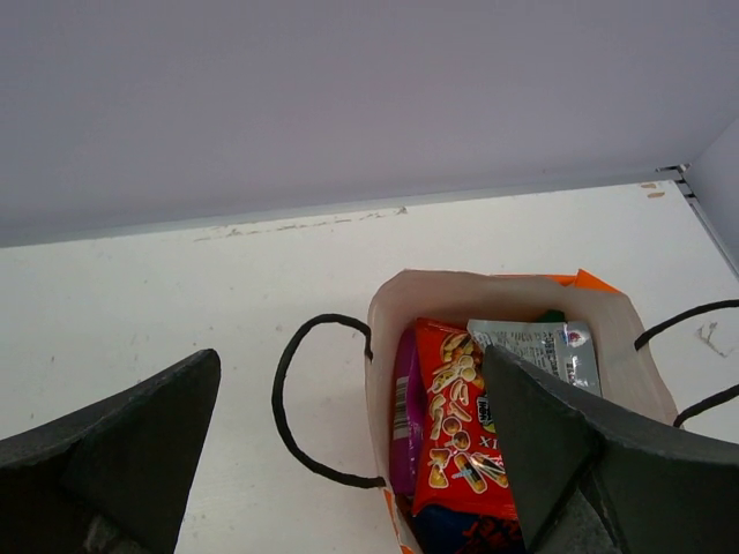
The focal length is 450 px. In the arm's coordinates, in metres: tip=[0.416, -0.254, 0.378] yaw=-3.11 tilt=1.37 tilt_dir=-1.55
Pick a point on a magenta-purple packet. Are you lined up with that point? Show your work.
Magenta-purple packet: pixel (407, 443)
Where the gripper would land if it went straight down: (341, 479)
Error right in the image ≈ 0.043 m
Error up in the image ≈ 0.006 m
Image right, in the arm's axes = (cos(yaw), sin(yaw)) = (cos(-3.11), sin(-3.11)) = (-1.000, -0.032)
Image up, in the arm's axes = (-sin(yaw), cos(yaw)) = (0.032, -1.000)
Move = error right · image right + error up · image up = 0.043 · (-1.000, -0.032) + 0.006 · (0.032, -1.000) = (-0.043, -0.007) m
Goal = tip + move = (0.416, -0.254) + (-0.043, -0.007) = (0.373, -0.261) m
Distance to move = √((-0.043)² + (-0.007)²) = 0.044 m
Lined up (within 0.02 m)? 0.044 ≥ 0.02, so no
